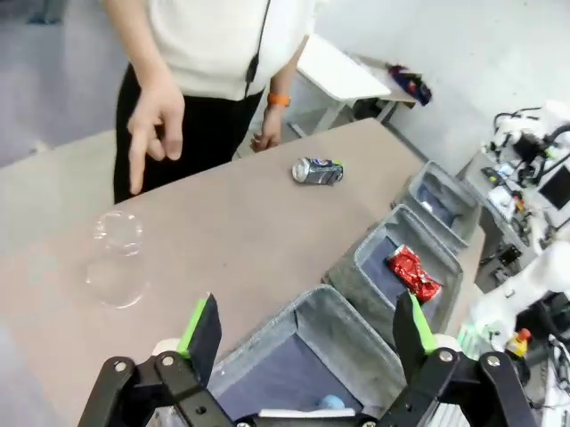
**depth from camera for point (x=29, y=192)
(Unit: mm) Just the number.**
1241

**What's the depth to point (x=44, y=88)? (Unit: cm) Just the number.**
142.6

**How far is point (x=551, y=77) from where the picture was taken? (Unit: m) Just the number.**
2.162

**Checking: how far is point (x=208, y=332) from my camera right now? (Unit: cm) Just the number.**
11.9

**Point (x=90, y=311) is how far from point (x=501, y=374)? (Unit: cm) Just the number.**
41.8

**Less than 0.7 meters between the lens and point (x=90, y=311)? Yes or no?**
yes

